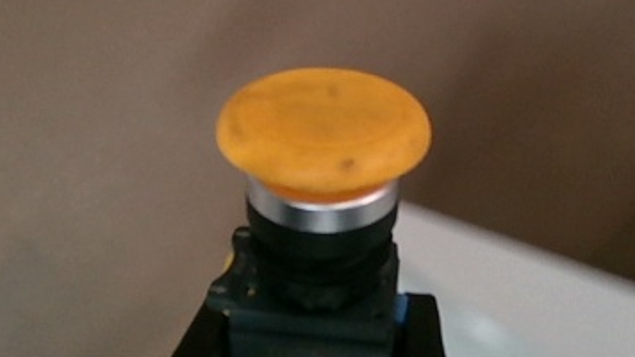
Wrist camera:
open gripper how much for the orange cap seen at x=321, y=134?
4.1 cm.
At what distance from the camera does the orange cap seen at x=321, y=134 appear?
12.8 cm.
